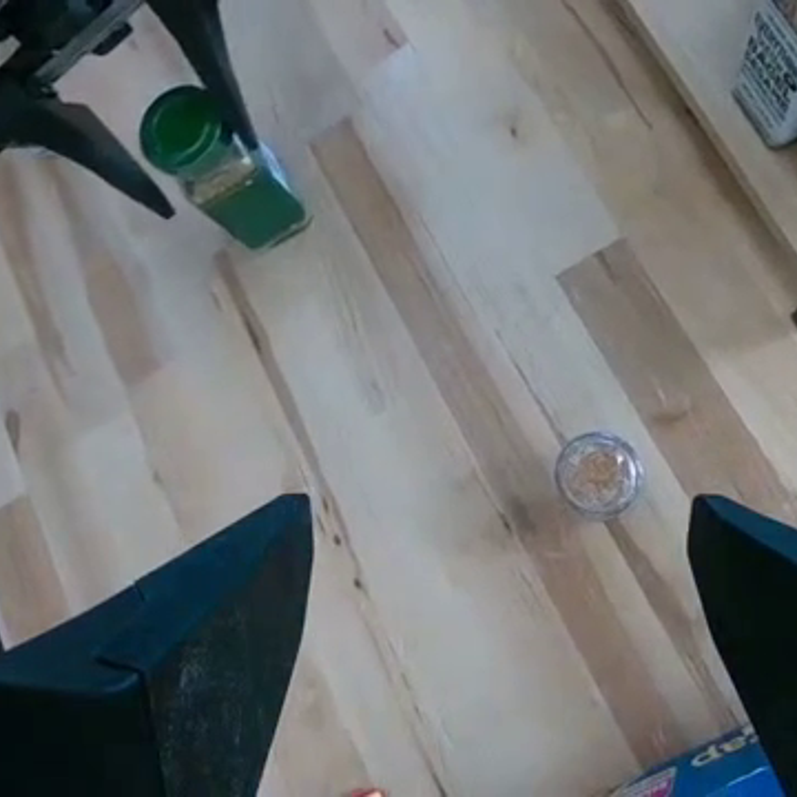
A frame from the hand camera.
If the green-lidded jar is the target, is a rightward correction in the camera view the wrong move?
yes

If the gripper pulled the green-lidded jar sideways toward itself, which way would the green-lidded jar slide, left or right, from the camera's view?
right

